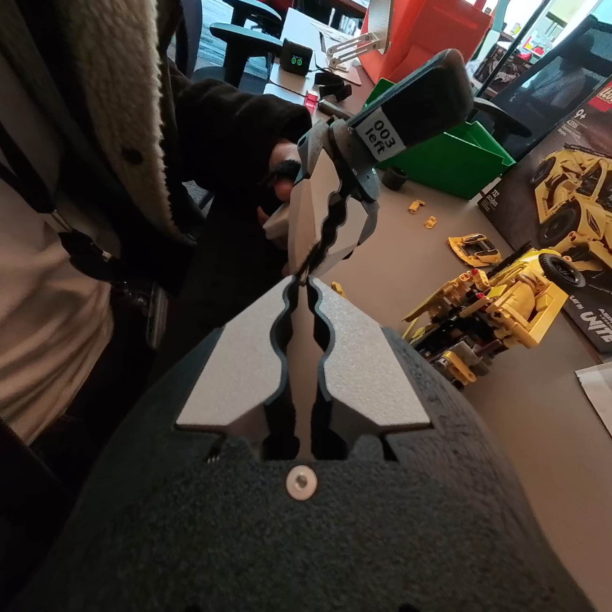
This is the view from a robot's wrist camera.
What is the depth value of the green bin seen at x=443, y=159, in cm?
Around 52.5 centimeters.

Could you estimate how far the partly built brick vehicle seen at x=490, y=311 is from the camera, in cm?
Around 18.0 centimeters.

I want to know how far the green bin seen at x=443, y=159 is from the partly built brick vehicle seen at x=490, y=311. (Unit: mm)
Around 485 millimeters.

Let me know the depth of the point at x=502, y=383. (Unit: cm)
Around 31.0 centimeters.

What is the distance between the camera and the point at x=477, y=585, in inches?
Around 1.5 inches.

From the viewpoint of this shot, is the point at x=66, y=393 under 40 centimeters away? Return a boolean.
True

